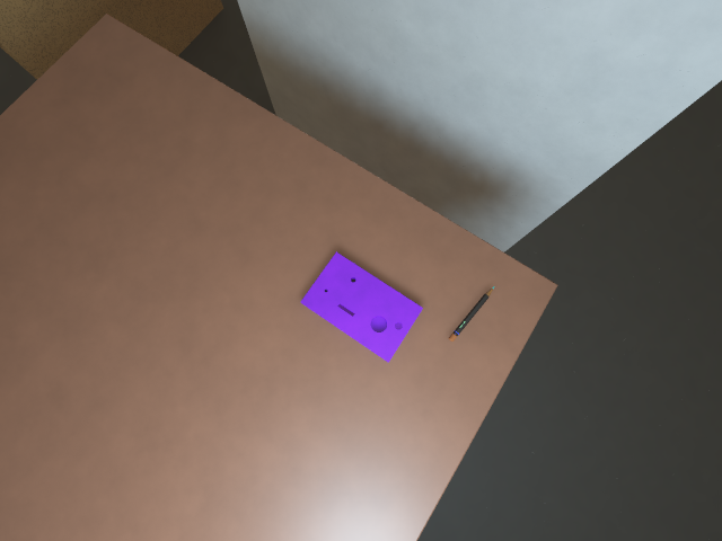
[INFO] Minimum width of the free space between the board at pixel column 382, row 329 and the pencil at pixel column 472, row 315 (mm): 55
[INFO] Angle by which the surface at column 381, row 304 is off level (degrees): 0
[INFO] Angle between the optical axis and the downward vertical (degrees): 14
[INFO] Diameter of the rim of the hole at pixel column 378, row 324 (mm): 24
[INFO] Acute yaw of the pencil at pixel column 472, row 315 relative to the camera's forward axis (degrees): 41
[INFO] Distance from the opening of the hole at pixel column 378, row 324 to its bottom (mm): 9
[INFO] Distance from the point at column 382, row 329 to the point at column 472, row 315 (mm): 136
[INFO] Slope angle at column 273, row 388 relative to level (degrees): 0
